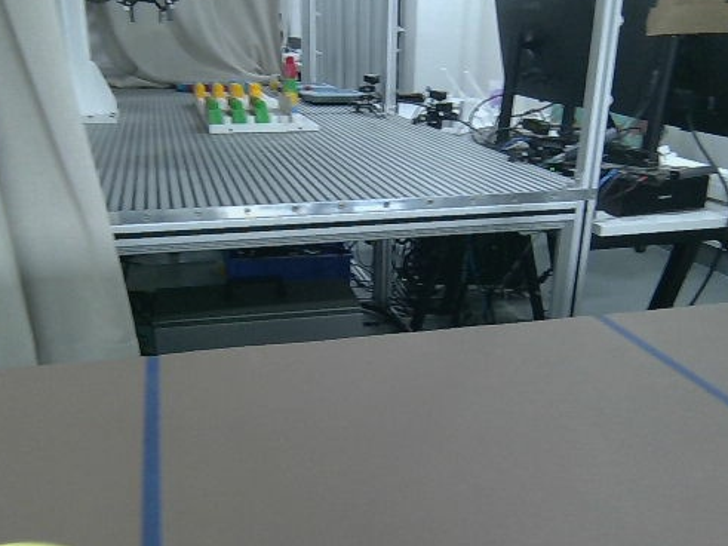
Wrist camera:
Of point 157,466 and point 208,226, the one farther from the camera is point 208,226.
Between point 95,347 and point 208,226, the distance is 10.0 inches.
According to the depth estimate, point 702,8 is 58.9 inches from the camera.
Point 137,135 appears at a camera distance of 68.1 inches.
